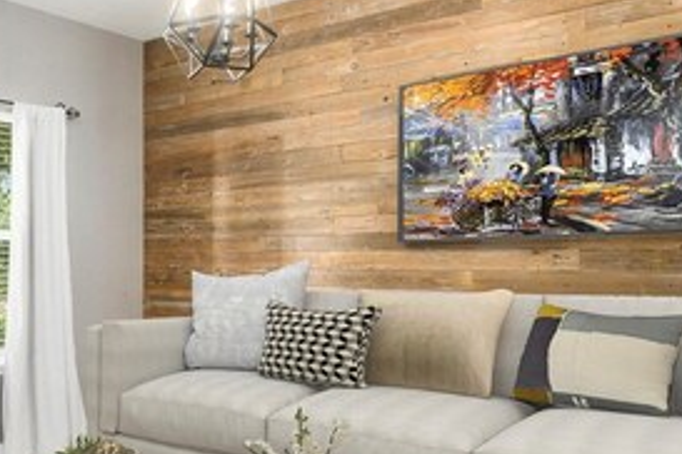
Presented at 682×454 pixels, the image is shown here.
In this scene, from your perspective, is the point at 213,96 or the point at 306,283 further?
the point at 213,96

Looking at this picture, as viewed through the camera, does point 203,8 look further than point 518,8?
No

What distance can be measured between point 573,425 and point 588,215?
1064mm

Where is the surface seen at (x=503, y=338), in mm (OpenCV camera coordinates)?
(608, 443, 3138)

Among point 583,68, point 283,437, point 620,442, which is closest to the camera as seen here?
point 620,442

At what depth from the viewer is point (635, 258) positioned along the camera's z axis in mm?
3252

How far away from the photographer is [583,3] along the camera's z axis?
3423 millimetres

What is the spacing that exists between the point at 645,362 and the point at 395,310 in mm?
932

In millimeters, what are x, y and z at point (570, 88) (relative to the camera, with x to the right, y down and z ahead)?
(884, -537, 3376)

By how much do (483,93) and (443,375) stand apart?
128cm

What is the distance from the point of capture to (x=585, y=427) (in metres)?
2.47

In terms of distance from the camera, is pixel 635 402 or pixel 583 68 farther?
pixel 583 68

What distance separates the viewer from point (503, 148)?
3505 mm

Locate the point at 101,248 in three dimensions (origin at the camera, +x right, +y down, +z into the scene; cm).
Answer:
(-142, 12, 441)

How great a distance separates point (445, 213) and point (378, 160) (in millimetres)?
450

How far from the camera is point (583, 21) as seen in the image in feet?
11.2

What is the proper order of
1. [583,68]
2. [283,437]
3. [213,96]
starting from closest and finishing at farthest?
[283,437] < [583,68] < [213,96]

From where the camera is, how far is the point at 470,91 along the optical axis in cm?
360

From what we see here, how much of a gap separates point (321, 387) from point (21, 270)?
177 centimetres

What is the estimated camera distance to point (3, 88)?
3850mm

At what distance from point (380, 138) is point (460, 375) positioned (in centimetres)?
133

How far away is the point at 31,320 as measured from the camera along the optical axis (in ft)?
12.5

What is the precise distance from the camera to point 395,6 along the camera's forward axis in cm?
386
